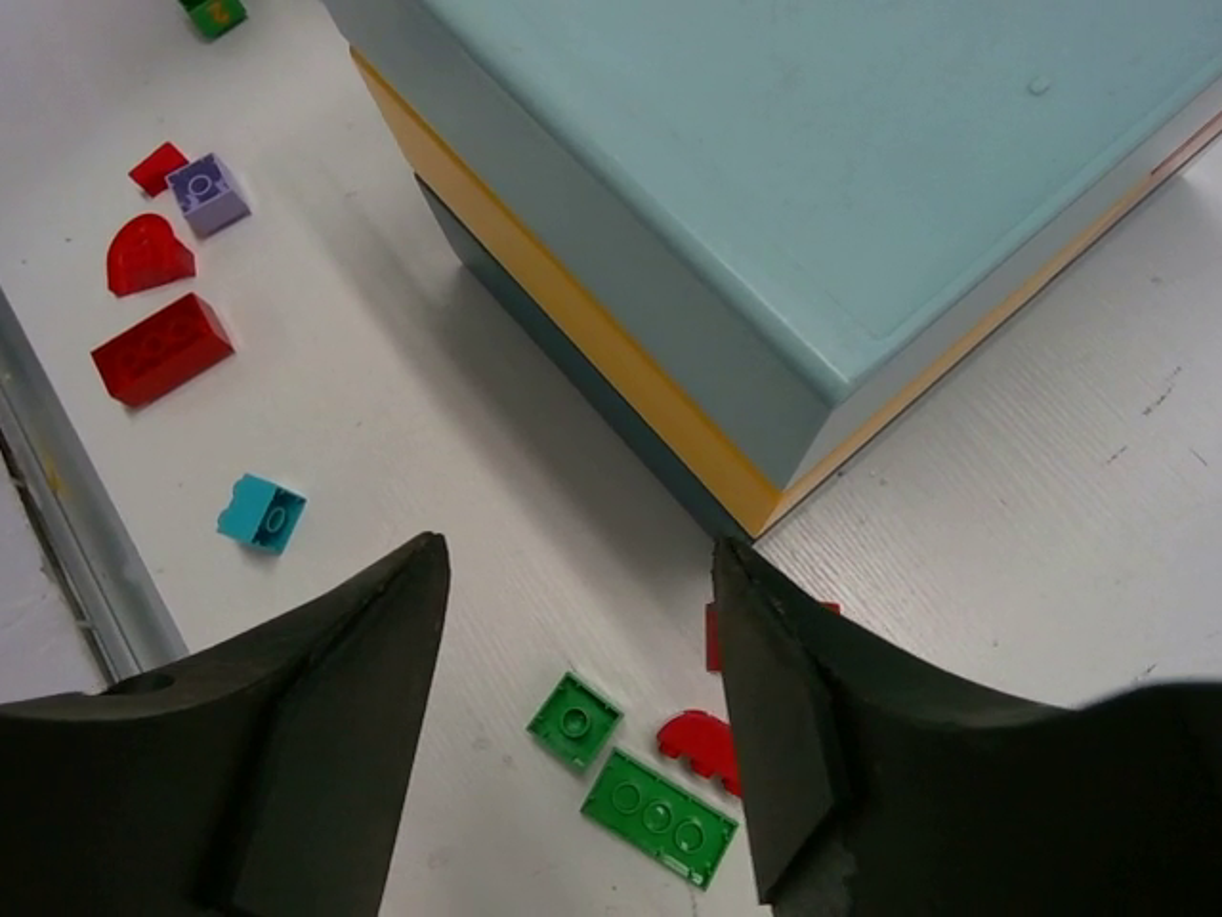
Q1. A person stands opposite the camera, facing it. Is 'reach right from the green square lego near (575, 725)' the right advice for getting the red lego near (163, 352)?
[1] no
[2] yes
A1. [2] yes

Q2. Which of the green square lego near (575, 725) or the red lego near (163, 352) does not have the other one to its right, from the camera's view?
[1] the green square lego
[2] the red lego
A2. [1] the green square lego

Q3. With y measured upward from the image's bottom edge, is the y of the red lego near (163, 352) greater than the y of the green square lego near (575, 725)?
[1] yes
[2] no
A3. [1] yes

